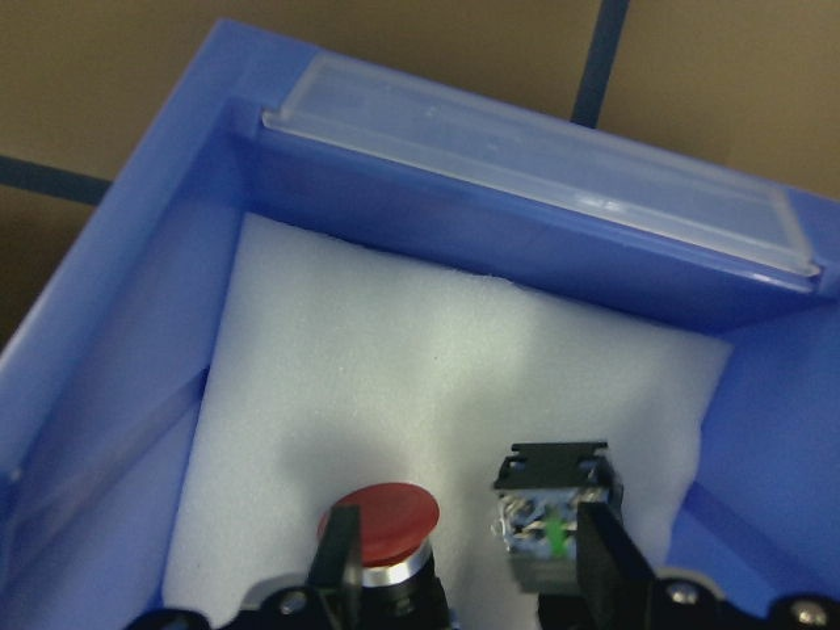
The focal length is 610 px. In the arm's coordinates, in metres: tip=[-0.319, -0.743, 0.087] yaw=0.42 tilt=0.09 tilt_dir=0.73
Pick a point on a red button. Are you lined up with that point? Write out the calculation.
Red button: pixel (400, 512)
Spot straight below the gripper: (444, 468)
Gap right in the picture ≈ -0.015 m
Gap up in the picture ≈ -0.005 m
Picture right, in the arm's axes = (cos(yaw), sin(yaw)) = (cos(0.42), sin(0.42)) = (0.913, 0.408)
Picture up, in the arm's axes = (-sin(yaw), cos(yaw)) = (-0.408, 0.913)
Move = gap right * picture right + gap up * picture up = -0.015 * (0.913, 0.408) + (-0.005) * (-0.408, 0.913) = (-0.012, -0.011) m
New position = tip + move = (-0.319, -0.743) + (-0.012, -0.011) = (-0.331, -0.754) m
Distance to move = sqrt((-0.012)^2 + (-0.011)^2) = 0.016 m
Lined up (within 0.02 m)? 0.016 < 0.02, so yes
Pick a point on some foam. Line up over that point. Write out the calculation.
Foam: pixel (369, 366)
Spot straight below the gripper: (444, 468)
Gap right in the picture ≈ -0.025 m
Gap up in the picture ≈ 0.037 m
Picture right, in the arm's axes = (cos(yaw), sin(yaw)) = (cos(0.42), sin(0.42)) = (0.913, 0.408)
Picture up, in the arm's axes = (-sin(yaw), cos(yaw)) = (-0.408, 0.913)
Move = gap right * picture right + gap up * picture up = -0.025 * (0.913, 0.408) + 0.037 * (-0.408, 0.913) = (-0.038, 0.024) m
New position = tip + move = (-0.319, -0.743) + (-0.038, 0.024) = (-0.357, -0.719) m
Distance to move = sqrt((-0.038)^2 + 0.024^2) = 0.045 m
Lined up before moving (within 0.02 m)? 0.045 >= 0.02, so no
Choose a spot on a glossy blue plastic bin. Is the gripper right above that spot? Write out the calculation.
Glossy blue plastic bin: pixel (290, 131)
Spot straight below the gripper: (444, 468)
Gap right in the picture ≈ -0.042 m
Gap up in the picture ≈ 0.105 m
Picture right, in the arm's axes = (cos(yaw), sin(yaw)) = (cos(0.42), sin(0.42)) = (0.913, 0.408)
Picture up, in the arm's axes = (-sin(yaw), cos(yaw)) = (-0.408, 0.913)
Move = gap right * picture right + gap up * picture up = -0.042 * (0.913, 0.408) + 0.105 * (-0.408, 0.913) = (-0.081, 0.079) m
New position = tip + move = (-0.319, -0.743) + (-0.081, 0.079) = (-0.400, -0.664) m
Distance to move = sqrt((-0.081)^2 + 0.079^2) = 0.113 m
Lined up (within 0.02 m)? 0.113 >= 0.02, so no
